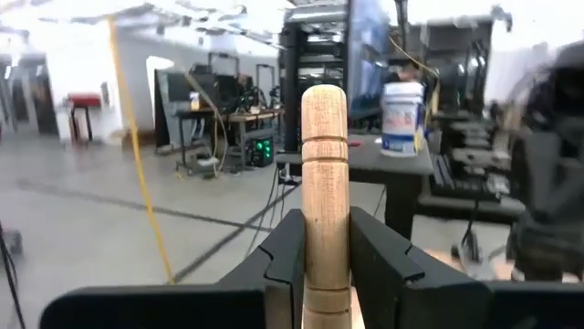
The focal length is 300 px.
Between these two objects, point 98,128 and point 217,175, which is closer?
point 217,175

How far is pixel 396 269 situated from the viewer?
0.206 ft

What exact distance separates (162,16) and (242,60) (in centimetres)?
152.3

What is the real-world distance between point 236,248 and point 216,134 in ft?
9.187

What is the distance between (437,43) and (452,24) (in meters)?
0.304

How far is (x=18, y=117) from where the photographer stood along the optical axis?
5057 mm

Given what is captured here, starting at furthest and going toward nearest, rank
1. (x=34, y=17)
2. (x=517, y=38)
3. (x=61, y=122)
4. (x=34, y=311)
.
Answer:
1. (x=61, y=122)
2. (x=34, y=17)
3. (x=517, y=38)
4. (x=34, y=311)

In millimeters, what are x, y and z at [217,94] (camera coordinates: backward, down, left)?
(-4529, -1120, 1178)

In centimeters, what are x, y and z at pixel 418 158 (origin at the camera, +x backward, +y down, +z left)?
(-84.4, -2.6, -35.5)

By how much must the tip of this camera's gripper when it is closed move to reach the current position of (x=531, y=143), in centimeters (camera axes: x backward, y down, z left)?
(-9.5, -3.6, -15.6)

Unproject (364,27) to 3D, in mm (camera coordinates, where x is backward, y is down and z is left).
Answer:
(-802, -381, -191)

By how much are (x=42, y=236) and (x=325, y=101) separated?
3250mm

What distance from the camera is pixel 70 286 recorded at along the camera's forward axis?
1.831 meters

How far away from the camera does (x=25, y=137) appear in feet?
16.871

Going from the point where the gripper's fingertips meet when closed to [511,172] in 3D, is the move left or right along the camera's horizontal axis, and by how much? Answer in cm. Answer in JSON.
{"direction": "right", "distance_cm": 15.0}

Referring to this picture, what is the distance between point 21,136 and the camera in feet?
16.797

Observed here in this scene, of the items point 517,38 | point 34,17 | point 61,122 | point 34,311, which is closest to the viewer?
point 34,311

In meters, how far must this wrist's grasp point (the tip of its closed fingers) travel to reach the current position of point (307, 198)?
0.015

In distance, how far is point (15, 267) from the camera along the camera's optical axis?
6.684ft

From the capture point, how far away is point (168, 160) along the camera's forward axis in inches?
202.28

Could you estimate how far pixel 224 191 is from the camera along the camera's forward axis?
3.671 meters

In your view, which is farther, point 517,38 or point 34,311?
point 517,38

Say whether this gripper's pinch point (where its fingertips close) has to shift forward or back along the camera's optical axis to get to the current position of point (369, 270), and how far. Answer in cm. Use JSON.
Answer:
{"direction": "back", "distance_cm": 3.4}

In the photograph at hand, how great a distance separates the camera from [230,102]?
4.709m

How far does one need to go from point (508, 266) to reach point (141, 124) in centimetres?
597.4

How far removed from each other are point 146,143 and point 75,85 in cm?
157.9
